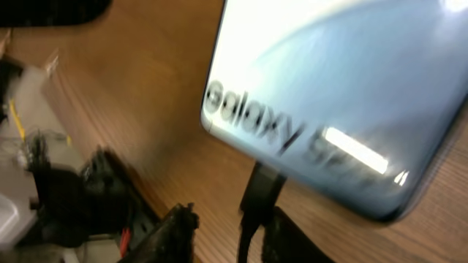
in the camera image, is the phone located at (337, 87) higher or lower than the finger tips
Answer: The phone located at (337, 87) is higher in the camera image.
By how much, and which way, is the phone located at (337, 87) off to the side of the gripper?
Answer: 0.029 m to the right to line up with the phone located at (337, 87).
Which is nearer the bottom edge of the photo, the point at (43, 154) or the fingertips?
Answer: The fingertips are nearer the bottom of the photo than the point at (43, 154).
